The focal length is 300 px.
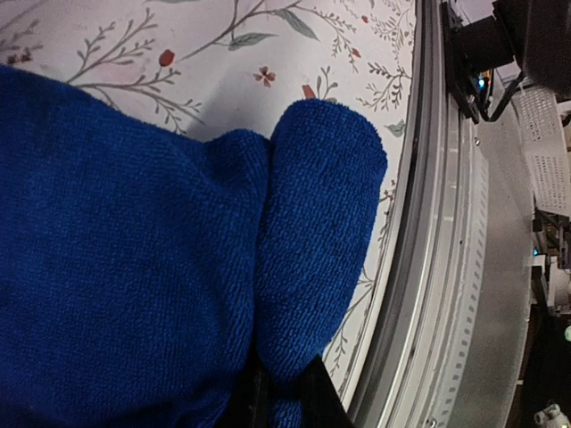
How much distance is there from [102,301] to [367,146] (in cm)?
8.4

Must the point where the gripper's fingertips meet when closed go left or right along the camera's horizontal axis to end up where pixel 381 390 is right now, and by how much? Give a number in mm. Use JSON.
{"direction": "right", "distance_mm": 62}

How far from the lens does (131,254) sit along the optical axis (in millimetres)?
69

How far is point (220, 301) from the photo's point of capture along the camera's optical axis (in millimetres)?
76

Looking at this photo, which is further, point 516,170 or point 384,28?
point 516,170

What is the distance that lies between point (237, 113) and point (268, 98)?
19 mm

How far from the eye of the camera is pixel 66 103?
62 mm

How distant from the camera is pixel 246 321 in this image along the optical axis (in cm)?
7.7

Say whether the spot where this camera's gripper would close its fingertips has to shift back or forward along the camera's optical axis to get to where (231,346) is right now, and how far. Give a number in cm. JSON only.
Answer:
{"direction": "back", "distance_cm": 1.8}

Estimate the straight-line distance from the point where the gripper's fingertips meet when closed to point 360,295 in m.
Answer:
0.067

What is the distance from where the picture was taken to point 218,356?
2.98 inches

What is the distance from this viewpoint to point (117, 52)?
0.089 meters

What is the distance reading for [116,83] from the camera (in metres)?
0.089

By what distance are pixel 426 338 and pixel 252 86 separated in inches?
7.59

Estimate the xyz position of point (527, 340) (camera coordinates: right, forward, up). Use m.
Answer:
(0.611, 0.540, -0.326)

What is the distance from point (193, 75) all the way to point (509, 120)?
1.985 ft

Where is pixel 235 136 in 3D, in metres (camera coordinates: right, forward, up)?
(-0.013, 0.085, 0.021)

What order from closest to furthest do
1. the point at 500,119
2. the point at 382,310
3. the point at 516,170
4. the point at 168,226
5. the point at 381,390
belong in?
the point at 168,226
the point at 381,390
the point at 382,310
the point at 500,119
the point at 516,170

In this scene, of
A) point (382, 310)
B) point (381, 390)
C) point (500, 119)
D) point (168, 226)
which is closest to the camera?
point (168, 226)

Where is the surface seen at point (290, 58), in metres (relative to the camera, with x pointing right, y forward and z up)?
(0.004, 0.137, 0.074)

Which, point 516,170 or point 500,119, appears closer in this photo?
point 500,119

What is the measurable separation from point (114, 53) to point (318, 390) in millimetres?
125

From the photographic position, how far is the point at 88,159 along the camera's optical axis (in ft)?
0.214

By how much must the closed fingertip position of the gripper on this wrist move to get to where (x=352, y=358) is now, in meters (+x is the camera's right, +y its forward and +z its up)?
(0.035, 0.047, -0.024)

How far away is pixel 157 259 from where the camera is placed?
0.238 ft

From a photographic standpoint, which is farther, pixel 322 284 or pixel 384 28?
pixel 384 28

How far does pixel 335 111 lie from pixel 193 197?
4.6 centimetres
